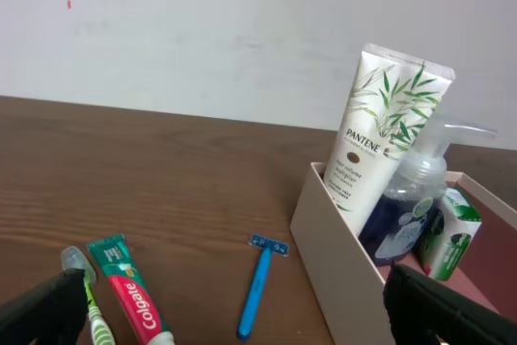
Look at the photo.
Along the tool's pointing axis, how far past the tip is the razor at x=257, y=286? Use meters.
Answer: 0.136 m
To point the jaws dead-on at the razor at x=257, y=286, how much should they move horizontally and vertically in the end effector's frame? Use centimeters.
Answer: right: 2.4 cm and down: 14.4 cm
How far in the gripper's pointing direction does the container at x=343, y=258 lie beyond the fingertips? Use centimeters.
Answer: 11.9 cm
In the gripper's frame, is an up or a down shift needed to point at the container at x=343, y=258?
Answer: down
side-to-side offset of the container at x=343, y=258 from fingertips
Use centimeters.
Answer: right: 8.9 cm
